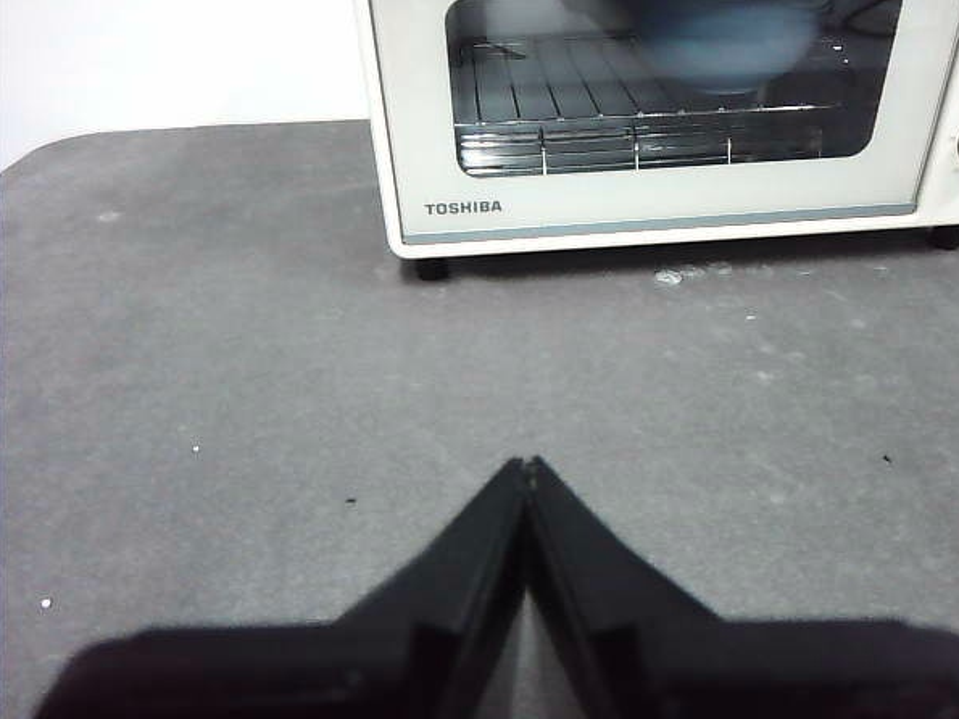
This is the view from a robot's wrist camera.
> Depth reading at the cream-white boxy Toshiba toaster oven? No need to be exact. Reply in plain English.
It's 0.38 meters away.
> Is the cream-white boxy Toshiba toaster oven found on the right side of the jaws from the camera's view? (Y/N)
Y.
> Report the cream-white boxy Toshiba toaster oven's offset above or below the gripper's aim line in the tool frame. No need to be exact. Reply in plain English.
Target offset 0.03 meters up.
